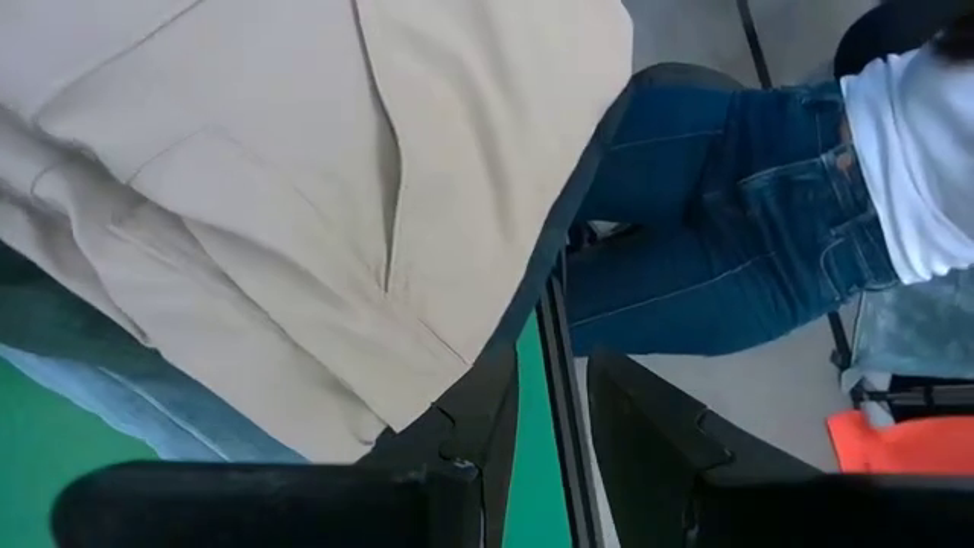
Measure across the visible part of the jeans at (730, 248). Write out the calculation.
Physical span ≈ 38.2 cm
Endpoints: (728, 92), (732, 352)
Apparent span = √((732 - 728)² + (352 - 92)²) = 260 px
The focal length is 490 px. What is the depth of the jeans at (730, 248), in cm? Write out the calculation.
Distance from the camera = focal length · physical span / apparent span = 490 · 38.2 / 260 = 72.0 cm
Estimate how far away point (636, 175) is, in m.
0.712
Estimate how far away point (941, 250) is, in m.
0.600
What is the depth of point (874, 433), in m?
1.772
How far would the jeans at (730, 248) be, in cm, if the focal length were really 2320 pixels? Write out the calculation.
Distance from the camera = focal length · physical span / apparent span = 2320 · 38.2 / 260 = 340.9 cm
